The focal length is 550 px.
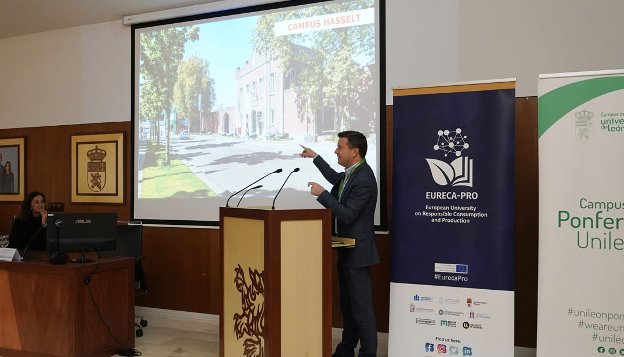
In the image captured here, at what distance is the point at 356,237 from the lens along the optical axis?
3.81 metres

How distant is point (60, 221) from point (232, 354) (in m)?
1.62

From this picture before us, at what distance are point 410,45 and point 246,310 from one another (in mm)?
2548

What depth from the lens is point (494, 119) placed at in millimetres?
3686

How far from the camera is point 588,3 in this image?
417 cm

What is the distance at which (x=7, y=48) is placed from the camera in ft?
20.9

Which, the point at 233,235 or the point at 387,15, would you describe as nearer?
the point at 233,235

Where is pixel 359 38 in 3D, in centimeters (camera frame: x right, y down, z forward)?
(41, -121, 478)

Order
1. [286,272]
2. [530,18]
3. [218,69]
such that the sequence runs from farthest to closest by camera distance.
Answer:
[218,69] > [530,18] > [286,272]

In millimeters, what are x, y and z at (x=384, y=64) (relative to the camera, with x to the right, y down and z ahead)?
(607, -959, 4679)

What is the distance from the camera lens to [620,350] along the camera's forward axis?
3.38 metres

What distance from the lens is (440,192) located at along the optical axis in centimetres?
377

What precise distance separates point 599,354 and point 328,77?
2932mm

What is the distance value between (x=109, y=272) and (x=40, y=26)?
3325mm

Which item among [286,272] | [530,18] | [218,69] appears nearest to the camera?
[286,272]

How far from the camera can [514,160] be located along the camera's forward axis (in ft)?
12.0

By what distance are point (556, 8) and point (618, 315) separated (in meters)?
2.27

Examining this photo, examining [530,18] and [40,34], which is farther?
[40,34]

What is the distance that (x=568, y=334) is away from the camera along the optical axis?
3.49m

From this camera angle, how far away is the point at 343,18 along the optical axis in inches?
190

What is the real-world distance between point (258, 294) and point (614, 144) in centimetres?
239

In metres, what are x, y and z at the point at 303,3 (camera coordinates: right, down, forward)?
(-0.08, -1.58, 4.98)
